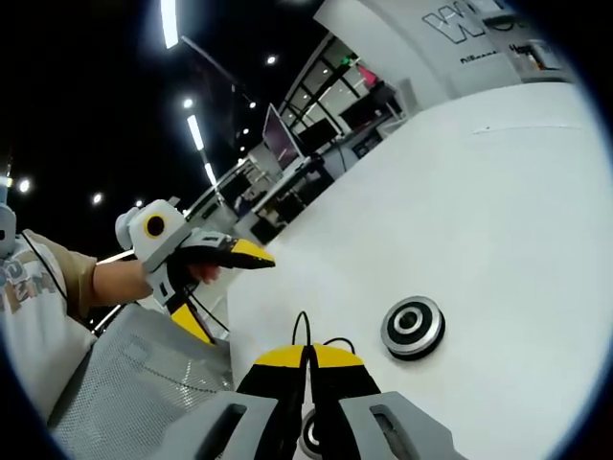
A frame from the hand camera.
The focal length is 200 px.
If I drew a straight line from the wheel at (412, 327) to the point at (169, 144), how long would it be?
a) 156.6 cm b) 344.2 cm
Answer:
b
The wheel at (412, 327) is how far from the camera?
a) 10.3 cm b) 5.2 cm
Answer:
a
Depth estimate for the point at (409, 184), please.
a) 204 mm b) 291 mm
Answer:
b
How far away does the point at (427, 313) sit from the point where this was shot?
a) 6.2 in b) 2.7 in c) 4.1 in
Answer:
c
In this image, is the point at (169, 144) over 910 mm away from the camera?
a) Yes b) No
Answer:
a
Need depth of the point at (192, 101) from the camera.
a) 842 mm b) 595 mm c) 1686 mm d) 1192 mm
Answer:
c
